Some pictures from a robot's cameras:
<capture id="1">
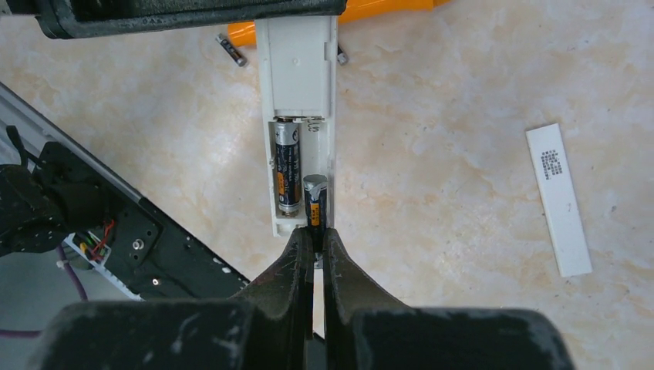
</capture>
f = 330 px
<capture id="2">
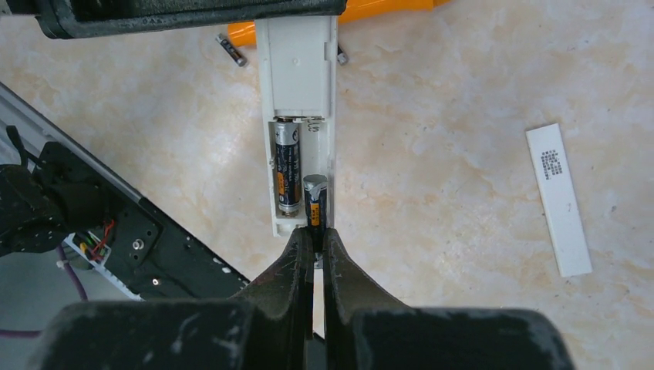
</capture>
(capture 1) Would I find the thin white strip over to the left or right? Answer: right
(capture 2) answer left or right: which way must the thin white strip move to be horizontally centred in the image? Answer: left
